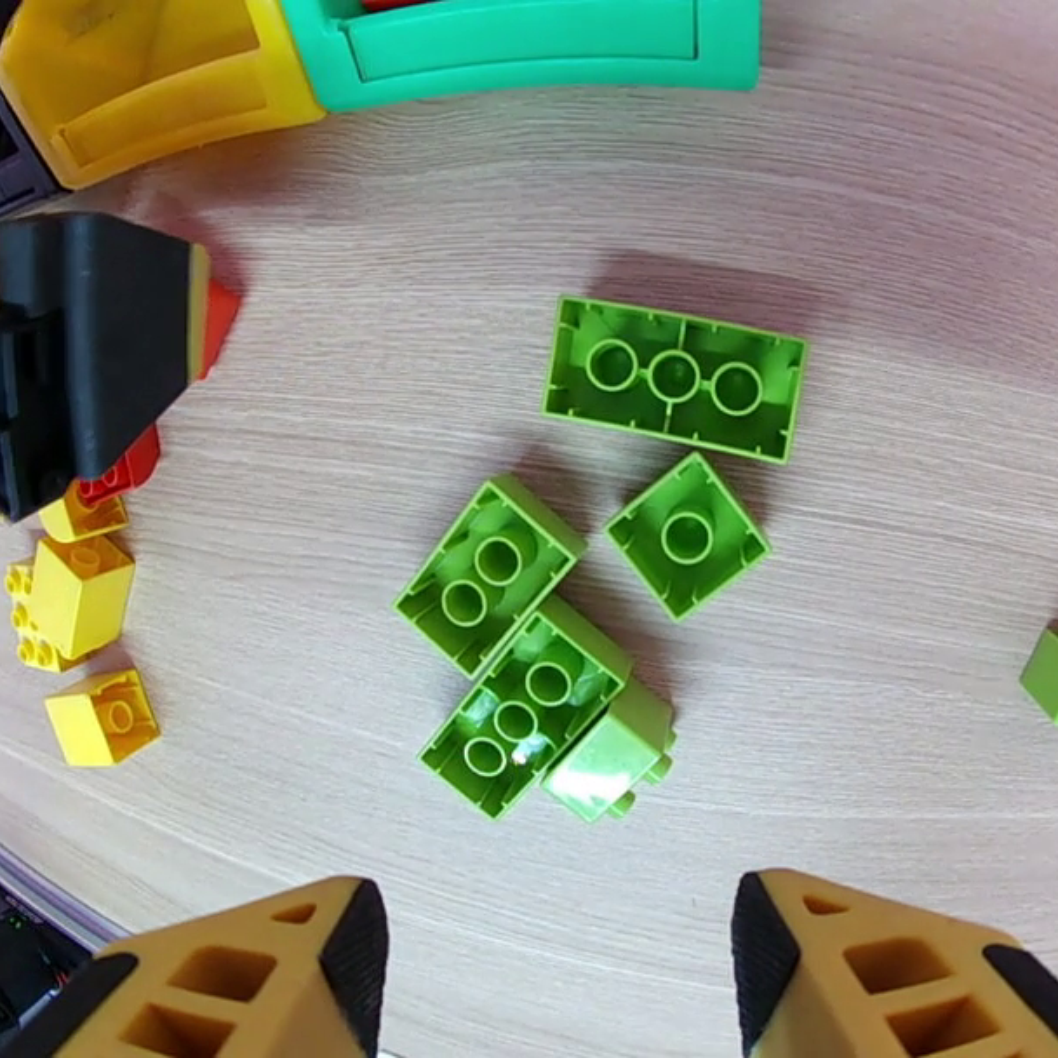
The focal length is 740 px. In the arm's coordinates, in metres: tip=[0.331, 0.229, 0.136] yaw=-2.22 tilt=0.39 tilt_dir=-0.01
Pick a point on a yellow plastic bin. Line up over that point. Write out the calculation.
Yellow plastic bin: pixel (117, 86)
Where the gripper would land: (661, 644)
Error right in the image ~ -0.197 m
Error up in the image ~ 0.210 m
Image right, in the arm's axes = (cos(yaw), sin(yaw)) = (cos(-2.22), sin(-2.22)) = (-0.605, -0.797)
Image up, in the arm's axes = (-sin(yaw), cos(yaw)) = (0.797, -0.605)
Move = error right * image right + error up * image up = -0.197 * (-0.605, -0.797) + 0.210 * (0.797, -0.605) = (0.287, 0.030) m
New position = tip + move = (0.331, 0.229) + (0.287, 0.030) = (0.618, 0.259) m
Distance to move = sqrt(0.287**2 + 0.030**2) = 0.289 m
Already lined up (within 0.02 m)? 0.289 >= 0.02, so no
